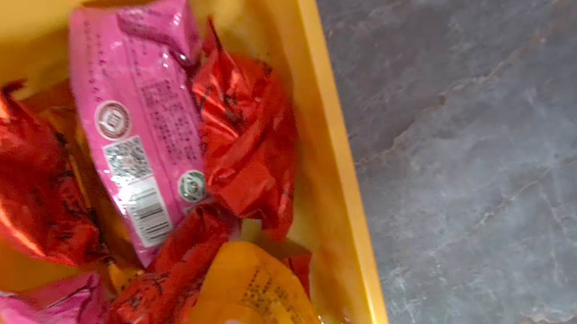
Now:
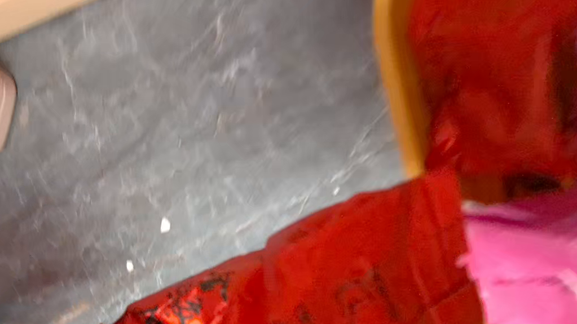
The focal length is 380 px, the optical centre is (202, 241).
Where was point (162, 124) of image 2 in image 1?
out of view
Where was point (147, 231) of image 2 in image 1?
out of view
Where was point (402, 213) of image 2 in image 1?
moved
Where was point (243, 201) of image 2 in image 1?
out of view
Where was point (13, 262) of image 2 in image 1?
out of view
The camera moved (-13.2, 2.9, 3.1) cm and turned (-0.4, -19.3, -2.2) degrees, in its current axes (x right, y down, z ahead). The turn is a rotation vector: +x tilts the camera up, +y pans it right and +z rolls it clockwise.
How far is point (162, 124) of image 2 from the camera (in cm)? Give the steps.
Same point in image 1: out of view, so can't triangulate
Depth by eye ≈ 28.3 cm
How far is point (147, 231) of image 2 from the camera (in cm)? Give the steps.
Same point in image 1: out of view, so can't triangulate
Depth by eye ≈ 30.2 cm
